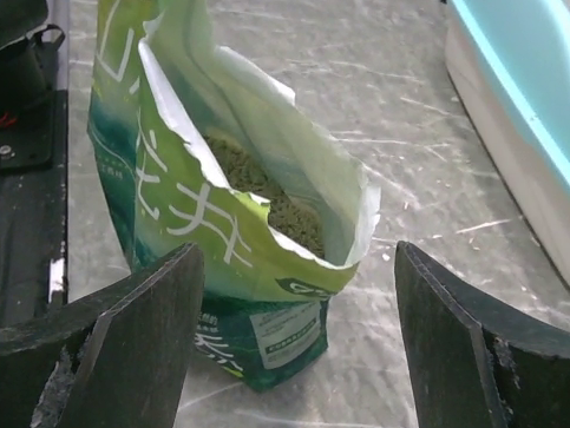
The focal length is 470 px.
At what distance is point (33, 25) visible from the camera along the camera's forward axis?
0.409 metres

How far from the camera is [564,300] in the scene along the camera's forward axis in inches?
15.07

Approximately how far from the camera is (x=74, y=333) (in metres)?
0.080

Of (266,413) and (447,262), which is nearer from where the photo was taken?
(266,413)

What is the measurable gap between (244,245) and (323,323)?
0.155m

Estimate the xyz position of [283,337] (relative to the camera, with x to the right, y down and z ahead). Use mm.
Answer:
(0, 72, 272)

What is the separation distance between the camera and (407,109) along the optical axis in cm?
52.8

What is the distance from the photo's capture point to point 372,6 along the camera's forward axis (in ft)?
2.207

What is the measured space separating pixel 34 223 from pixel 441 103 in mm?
443

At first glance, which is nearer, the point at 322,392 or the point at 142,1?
the point at 142,1

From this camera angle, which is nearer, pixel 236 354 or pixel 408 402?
pixel 236 354

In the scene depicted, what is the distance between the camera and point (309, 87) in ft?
1.772

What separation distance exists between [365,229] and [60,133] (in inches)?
15.85

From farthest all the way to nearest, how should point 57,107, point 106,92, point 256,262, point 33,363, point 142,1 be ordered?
point 57,107 → point 106,92 → point 142,1 → point 256,262 → point 33,363

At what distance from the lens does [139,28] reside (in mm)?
225

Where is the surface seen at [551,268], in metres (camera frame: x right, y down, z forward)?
(0.240, 0.049, 0.402)

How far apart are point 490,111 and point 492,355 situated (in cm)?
44.8

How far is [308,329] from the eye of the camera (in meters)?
0.283

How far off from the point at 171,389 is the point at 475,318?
79mm

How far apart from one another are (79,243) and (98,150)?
0.434 feet

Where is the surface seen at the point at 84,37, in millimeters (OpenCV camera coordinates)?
(-246, -218, 575)

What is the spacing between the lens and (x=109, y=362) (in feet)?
0.285

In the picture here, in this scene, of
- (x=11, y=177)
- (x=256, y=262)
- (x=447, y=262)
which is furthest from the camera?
(x=11, y=177)
